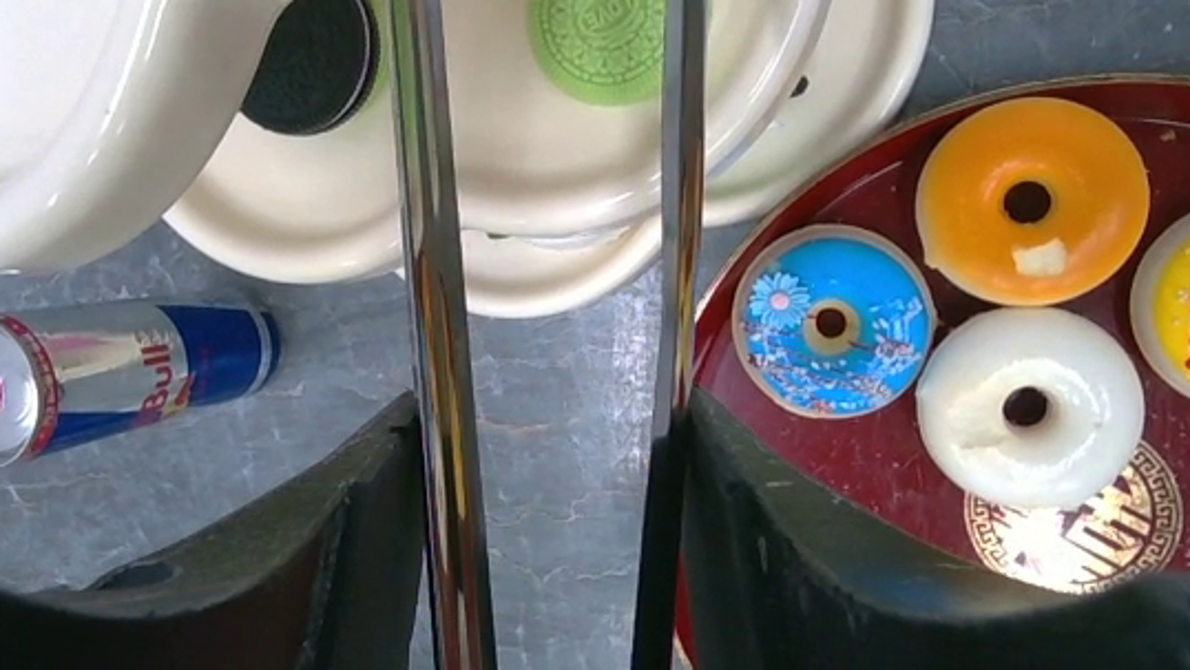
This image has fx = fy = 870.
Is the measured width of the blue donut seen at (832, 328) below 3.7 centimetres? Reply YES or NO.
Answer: NO.
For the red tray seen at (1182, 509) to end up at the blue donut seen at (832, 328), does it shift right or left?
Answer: left
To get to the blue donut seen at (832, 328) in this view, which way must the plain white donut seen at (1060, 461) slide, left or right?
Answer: left
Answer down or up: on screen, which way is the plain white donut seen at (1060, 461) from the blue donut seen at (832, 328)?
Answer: down
